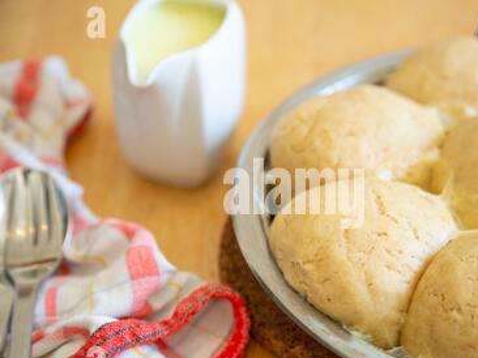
Q: Which one is more distant from the lens: the cork trivet located at (282, 325) or the point at (153, 211)?
A: point at (153, 211)
Q: Which one is more distant from the lens: the fork tine located at (20, 208) or the point at (324, 267)?
A: fork tine located at (20, 208)
Q: If you stretched a string from the fork tine located at (20, 208) straight to the cork trivet located at (282, 325), how long would it be? [meters] Digits only.
A: 0.178
